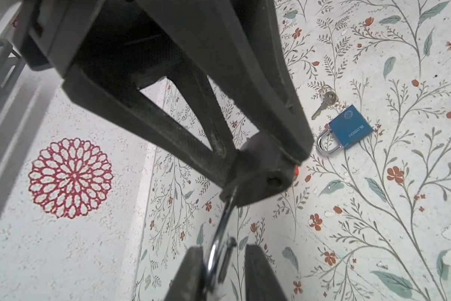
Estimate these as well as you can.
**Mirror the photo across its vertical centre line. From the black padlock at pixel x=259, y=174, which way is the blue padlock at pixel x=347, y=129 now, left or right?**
Left.

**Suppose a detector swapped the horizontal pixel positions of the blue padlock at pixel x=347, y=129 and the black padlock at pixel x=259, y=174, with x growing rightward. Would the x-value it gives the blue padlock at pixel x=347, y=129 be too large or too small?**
Too small.

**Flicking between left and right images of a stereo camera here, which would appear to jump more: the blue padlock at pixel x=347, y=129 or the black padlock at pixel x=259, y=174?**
The black padlock.

